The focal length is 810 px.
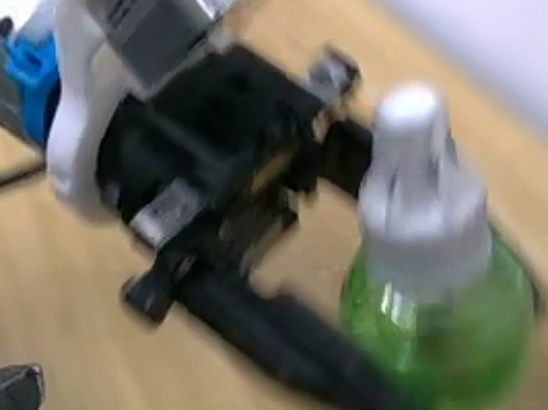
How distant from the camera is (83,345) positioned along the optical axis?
0.342 metres

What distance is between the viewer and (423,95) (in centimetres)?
18.6

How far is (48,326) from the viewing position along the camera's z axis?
1.158 feet

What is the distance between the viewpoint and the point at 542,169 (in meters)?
0.383

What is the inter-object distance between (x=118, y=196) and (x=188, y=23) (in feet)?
0.245

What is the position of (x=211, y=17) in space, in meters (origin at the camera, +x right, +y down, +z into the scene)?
(-0.012, -0.034, 0.154)

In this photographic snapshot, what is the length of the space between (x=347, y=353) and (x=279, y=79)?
0.083 m

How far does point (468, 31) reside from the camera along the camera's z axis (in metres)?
0.477

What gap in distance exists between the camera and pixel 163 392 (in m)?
0.317

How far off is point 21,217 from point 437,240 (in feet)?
0.894

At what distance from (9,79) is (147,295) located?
82 millimetres

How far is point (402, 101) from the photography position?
18.7cm

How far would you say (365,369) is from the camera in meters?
0.175

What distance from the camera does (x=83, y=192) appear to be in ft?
0.725

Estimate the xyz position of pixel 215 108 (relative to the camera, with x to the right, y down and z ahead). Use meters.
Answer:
(-0.015, -0.024, 0.217)

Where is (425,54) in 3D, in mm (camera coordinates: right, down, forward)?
(86, -83, 471)
